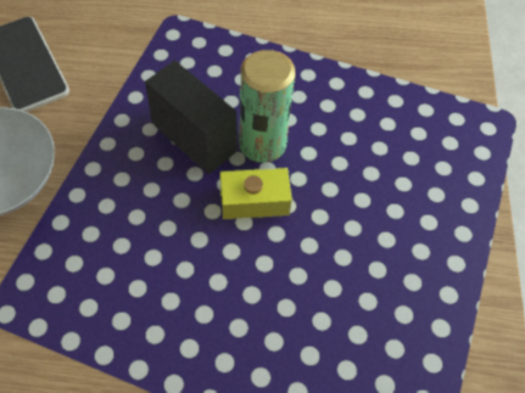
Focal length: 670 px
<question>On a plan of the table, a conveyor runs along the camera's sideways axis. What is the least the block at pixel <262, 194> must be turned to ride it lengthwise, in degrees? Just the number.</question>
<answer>5</answer>
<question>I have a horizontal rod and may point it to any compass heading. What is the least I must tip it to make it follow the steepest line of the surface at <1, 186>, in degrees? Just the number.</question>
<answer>0</answer>
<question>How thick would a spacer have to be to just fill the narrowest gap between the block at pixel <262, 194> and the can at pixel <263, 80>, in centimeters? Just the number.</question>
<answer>2.6</answer>
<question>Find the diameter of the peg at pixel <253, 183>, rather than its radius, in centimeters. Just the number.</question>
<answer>1.9</answer>
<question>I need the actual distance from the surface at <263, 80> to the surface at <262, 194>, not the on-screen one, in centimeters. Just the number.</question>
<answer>12.2</answer>
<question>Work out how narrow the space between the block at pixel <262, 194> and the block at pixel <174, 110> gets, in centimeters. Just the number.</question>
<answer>2.1</answer>
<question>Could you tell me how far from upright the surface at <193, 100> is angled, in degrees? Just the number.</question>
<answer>90</answer>
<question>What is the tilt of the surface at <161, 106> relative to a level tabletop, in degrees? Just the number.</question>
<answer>90</answer>
